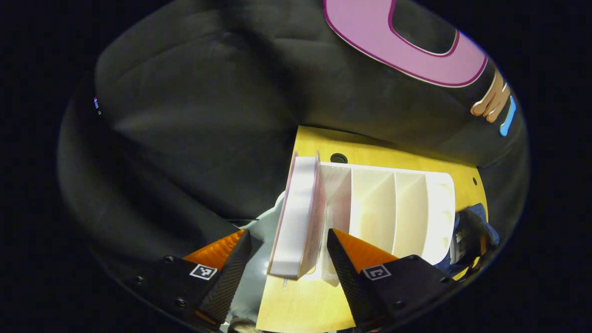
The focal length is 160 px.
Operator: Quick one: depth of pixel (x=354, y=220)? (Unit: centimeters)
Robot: ~38.2 centimeters
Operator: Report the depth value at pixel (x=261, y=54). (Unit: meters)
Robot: ~0.249 meters
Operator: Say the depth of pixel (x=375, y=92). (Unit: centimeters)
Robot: ~30.0 centimeters
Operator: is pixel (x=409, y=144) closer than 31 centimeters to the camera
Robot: no
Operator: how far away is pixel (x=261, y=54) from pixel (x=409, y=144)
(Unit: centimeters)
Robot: ~55.6 centimeters
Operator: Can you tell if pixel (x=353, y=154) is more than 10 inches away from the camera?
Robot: yes
